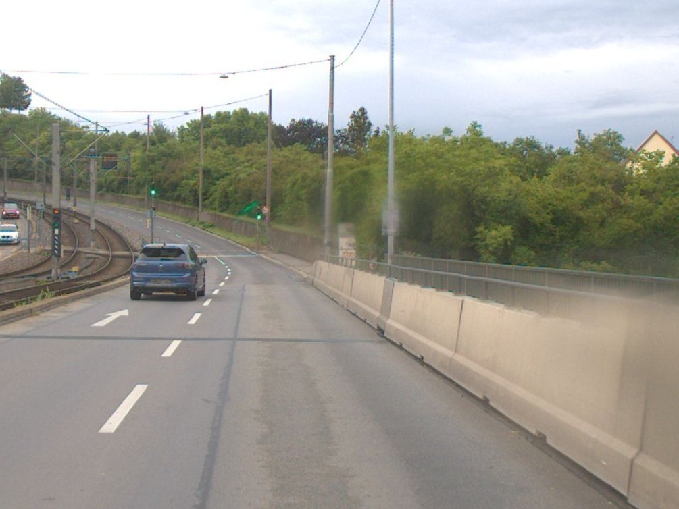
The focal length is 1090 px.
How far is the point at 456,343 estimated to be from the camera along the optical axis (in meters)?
12.9

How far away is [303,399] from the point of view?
1046cm

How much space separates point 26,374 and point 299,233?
62.2 meters

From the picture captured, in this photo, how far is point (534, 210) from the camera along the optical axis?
46.9m

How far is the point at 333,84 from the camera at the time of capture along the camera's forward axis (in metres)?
60.5

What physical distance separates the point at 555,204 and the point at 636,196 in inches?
139

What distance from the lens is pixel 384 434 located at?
342 inches

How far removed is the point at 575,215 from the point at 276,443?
1694 inches

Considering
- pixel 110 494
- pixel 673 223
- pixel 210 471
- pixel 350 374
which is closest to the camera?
pixel 110 494

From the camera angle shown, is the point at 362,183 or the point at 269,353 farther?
the point at 362,183

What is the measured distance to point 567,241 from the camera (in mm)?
49586

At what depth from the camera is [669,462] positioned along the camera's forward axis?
641cm

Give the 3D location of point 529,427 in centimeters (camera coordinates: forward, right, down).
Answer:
(931, 160, 140)

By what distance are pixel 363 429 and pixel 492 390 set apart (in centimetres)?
222

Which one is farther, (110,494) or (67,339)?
(67,339)

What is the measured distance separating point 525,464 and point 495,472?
1.22ft

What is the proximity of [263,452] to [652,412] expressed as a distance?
2732 mm

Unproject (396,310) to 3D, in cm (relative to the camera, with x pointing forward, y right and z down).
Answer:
(1828, 94, 90)

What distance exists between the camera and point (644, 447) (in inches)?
265

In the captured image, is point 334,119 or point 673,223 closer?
point 673,223

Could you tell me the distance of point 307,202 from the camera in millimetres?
77912

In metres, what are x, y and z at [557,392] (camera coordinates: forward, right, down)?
(8.75, 1.73, 1.05)

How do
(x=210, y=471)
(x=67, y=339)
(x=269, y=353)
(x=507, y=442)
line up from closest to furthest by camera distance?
1. (x=210, y=471)
2. (x=507, y=442)
3. (x=269, y=353)
4. (x=67, y=339)
